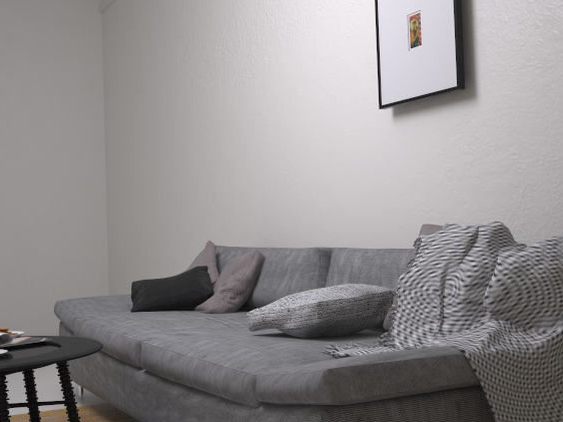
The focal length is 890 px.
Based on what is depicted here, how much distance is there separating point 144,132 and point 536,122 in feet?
15.0

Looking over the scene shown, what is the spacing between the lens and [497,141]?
10.8 ft

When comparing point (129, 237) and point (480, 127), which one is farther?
point (129, 237)

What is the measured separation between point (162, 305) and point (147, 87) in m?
3.15

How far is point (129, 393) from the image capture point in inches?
142

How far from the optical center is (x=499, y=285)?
2.53 meters

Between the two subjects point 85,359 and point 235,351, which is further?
point 85,359

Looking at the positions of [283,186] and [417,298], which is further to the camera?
[283,186]

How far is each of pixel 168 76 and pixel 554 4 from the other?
4.05 metres

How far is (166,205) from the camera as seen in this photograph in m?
6.72

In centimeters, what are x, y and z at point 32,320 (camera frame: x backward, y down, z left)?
(-794, 96, 219)

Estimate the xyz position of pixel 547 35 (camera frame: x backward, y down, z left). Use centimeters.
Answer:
(-303, -61, -92)

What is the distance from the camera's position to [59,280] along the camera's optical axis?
317 inches

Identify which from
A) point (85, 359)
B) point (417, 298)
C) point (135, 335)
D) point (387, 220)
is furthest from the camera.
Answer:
point (85, 359)

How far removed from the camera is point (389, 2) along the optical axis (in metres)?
3.80

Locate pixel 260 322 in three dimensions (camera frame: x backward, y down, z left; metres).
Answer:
(-3.15, 0.39, 0.07)

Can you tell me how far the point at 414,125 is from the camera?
12.4 feet

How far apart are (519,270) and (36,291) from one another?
6142mm

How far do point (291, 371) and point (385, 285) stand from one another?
3.49 feet

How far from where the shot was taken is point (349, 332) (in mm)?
3144

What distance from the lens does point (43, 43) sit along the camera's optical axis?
8.06 meters

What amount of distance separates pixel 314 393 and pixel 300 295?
1074 millimetres

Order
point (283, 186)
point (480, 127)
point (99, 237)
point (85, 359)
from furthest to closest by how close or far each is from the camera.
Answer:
point (99, 237) > point (283, 186) > point (85, 359) > point (480, 127)
